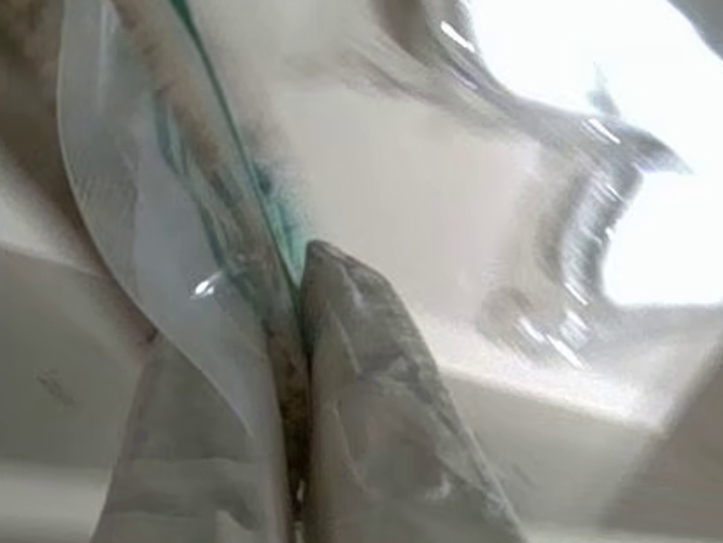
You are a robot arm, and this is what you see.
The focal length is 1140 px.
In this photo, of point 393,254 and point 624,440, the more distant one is point 624,440.
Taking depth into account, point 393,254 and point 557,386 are 0.23 metres apart.
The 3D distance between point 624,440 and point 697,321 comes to 0.11 metres.
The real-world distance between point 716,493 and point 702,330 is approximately 0.12 metres.
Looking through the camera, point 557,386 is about 0.75 metres away.
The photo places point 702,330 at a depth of 0.85 metres.
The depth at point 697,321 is 0.84 metres.
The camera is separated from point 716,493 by 0.80 metres.
